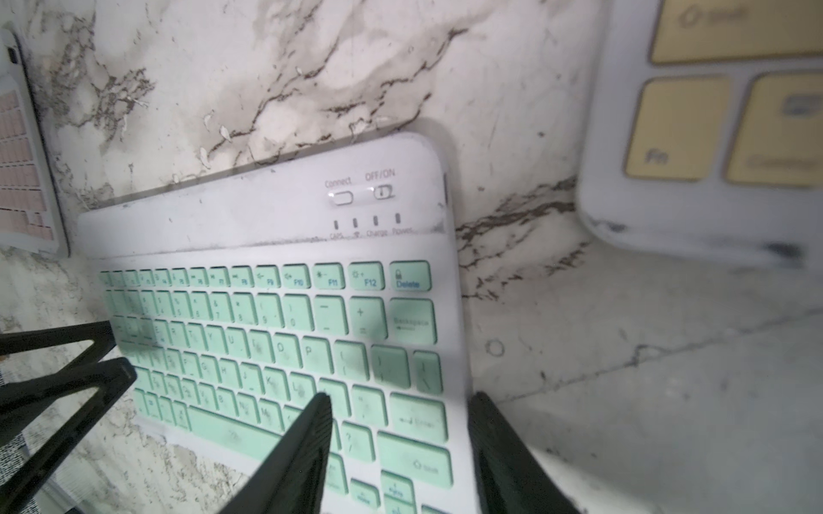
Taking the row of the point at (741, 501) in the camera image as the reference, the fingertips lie above it.
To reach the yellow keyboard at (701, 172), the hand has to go right.
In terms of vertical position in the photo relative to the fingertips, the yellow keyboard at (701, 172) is further up.
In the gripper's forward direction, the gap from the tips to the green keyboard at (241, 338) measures 4.0 cm.
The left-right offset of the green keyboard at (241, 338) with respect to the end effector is 7.5 cm to the left.
